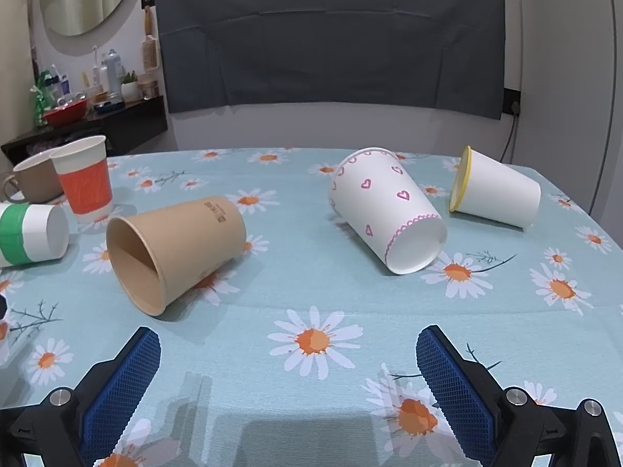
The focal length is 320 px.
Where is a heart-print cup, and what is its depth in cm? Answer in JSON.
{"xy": [389, 217], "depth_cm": 21.3}
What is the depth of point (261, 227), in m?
0.304
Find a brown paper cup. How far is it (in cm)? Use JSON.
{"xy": [176, 253], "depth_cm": 18.6}
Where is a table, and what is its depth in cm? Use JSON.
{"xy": [518, 310], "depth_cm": 18.5}
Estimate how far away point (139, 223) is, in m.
0.177
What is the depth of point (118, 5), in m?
0.830
